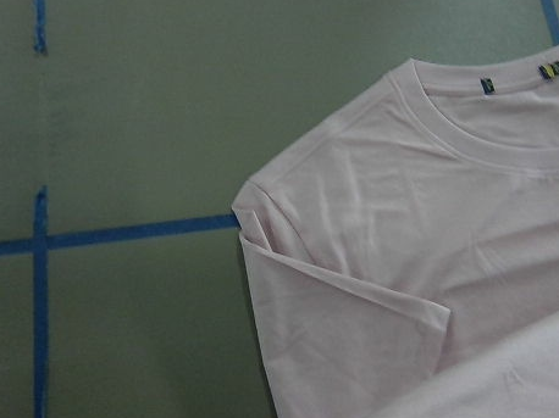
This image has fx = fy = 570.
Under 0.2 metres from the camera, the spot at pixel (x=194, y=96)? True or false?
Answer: false
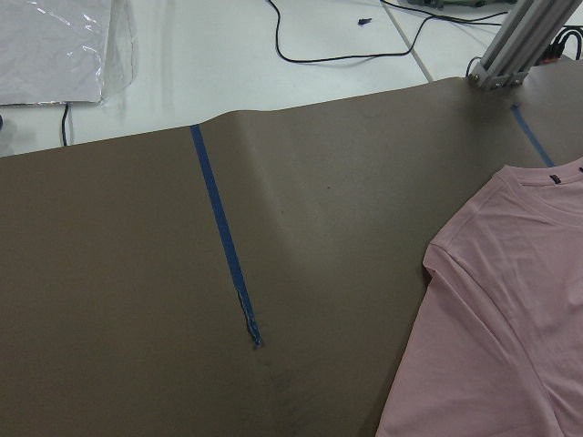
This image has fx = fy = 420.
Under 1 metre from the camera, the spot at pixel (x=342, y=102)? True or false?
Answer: true
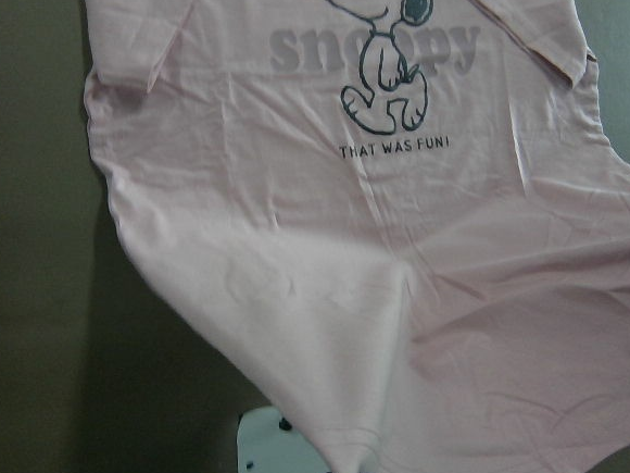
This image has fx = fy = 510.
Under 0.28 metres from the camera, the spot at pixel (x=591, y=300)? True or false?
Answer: false
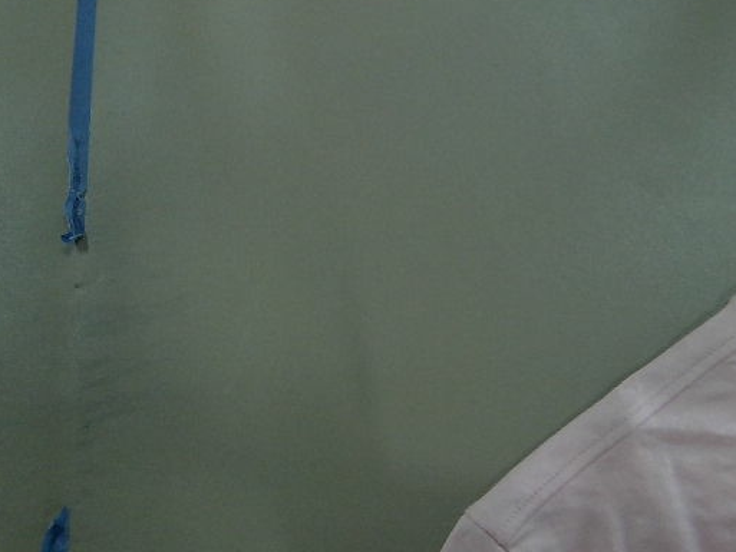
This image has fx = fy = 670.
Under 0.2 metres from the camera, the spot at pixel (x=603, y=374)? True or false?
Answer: false
